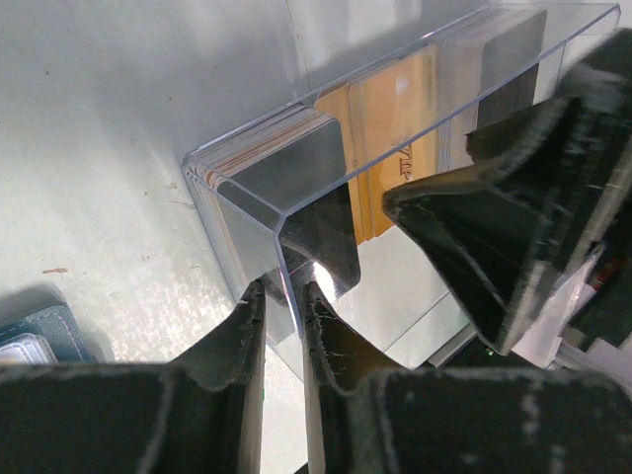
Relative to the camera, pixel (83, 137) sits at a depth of 128 millimeters.
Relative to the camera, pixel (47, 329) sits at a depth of 141 millimeters.
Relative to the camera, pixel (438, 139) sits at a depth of 230 millimeters.
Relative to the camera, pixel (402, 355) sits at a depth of 351 millimeters.
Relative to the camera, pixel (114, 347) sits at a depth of 167 millimeters.
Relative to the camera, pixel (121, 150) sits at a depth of 138 millimeters.
